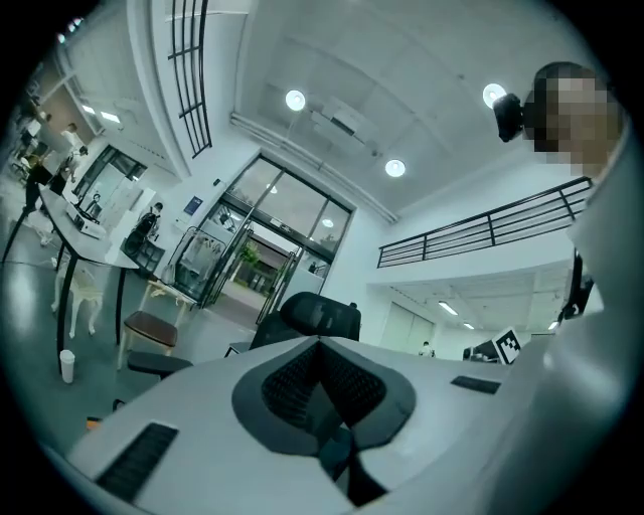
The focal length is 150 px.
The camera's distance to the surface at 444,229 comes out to 2.94 m.
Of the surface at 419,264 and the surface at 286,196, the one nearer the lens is the surface at 419,264.
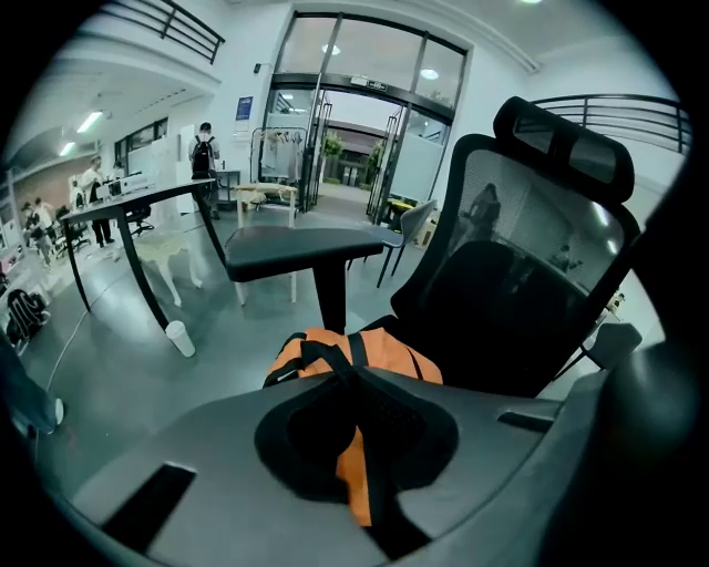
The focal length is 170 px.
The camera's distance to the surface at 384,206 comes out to 3.24 m.
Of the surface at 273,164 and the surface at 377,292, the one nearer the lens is the surface at 377,292.
